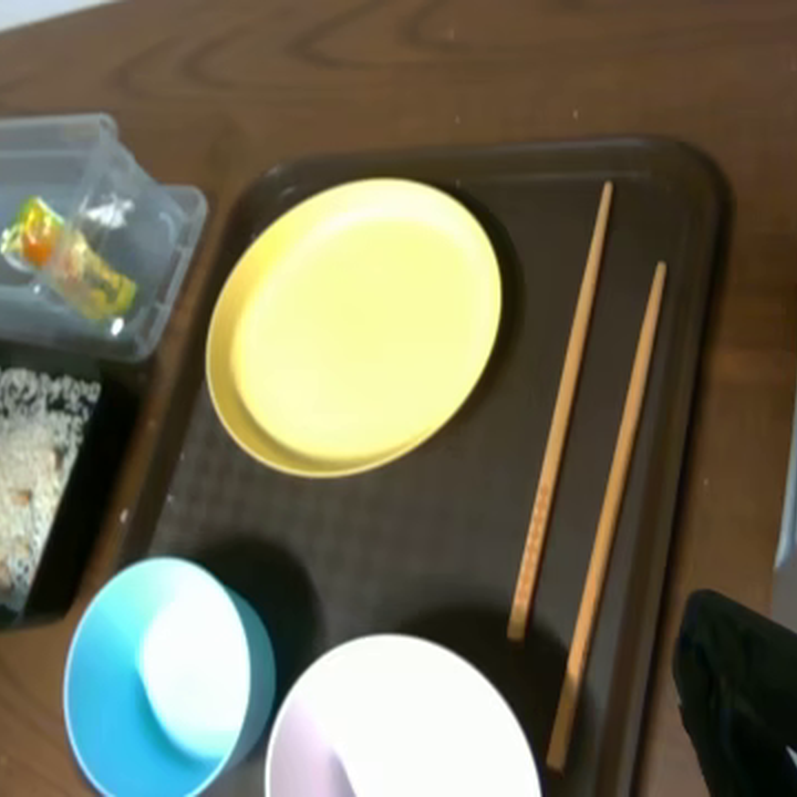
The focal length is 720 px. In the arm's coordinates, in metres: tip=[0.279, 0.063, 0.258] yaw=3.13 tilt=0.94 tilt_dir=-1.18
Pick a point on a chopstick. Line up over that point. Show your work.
Chopstick: pixel (570, 694)
Going straight down, the gripper lands at: (597, 691)
Gap right in the image ~ -0.011 m
Gap up in the image ~ -0.001 m
Image right, in the arm's axes = (cos(yaw), sin(yaw)) = (cos(3.13), sin(3.13)) = (-1.000, 0.012)
Image up, in the arm's axes = (-sin(yaw), cos(yaw)) = (-0.012, -1.000)
Move = gap right * image right + gap up * image up = -0.011 * (-1.000, 0.012) + (-0.001) * (-0.012, -1.000) = (0.011, 0.001) m
Target = tip + move = (0.279, 0.063) + (0.011, 0.001) = (0.290, 0.064) m
Distance to move = sqrt(0.011**2 + 0.001**2) = 0.011 m
Lined up before moving (within 0.02 m)? 0.011 < 0.02, so yes
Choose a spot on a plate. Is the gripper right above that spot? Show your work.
Plate: pixel (353, 328)
Going straight down, the gripper lands at: (597, 691)
Gap right in the image ~ -0.107 m
Gap up in the image ~ 0.200 m
Image right, in the arm's axes = (cos(yaw), sin(yaw)) = (cos(3.13), sin(3.13)) = (-1.000, 0.012)
Image up, in the arm's axes = (-sin(yaw), cos(yaw)) = (-0.012, -1.000)
Move = gap right * image right + gap up * image up = -0.107 * (-1.000, 0.012) + 0.200 * (-0.012, -1.000) = (0.105, -0.201) m
Target = tip + move = (0.279, 0.063) + (0.105, -0.201) = (0.384, -0.138) m
Distance to move = sqrt(0.105**2 + (-0.201)**2) = 0.227 m
Lined up (within 0.02 m)? 0.227 >= 0.02, so no
